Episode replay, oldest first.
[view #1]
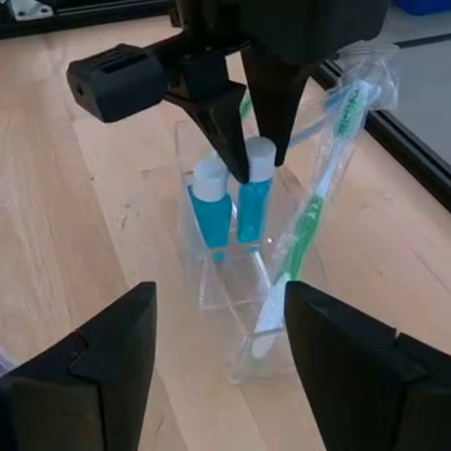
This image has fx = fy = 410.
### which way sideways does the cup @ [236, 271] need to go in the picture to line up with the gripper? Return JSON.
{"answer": "left"}

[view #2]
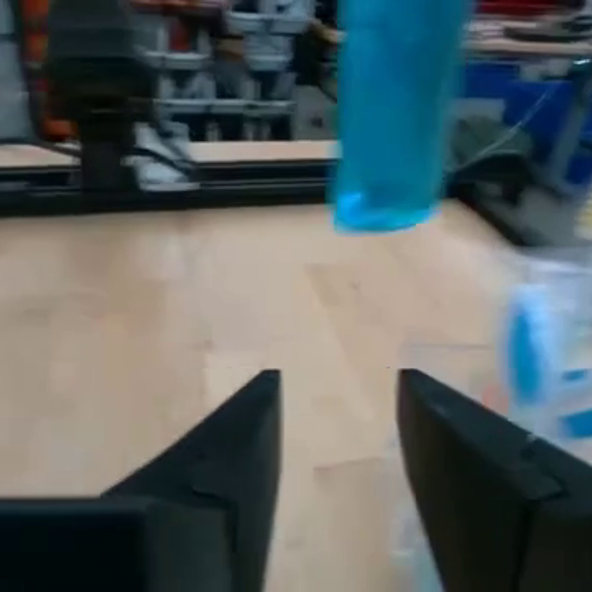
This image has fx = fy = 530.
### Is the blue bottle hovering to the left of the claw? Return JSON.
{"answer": false}

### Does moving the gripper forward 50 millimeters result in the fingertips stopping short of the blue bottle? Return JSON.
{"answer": false}

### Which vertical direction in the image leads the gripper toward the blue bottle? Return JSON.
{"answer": "up"}

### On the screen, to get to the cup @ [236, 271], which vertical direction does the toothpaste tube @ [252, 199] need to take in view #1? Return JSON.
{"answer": "down"}

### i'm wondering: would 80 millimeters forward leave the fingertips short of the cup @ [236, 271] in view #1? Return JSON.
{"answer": true}

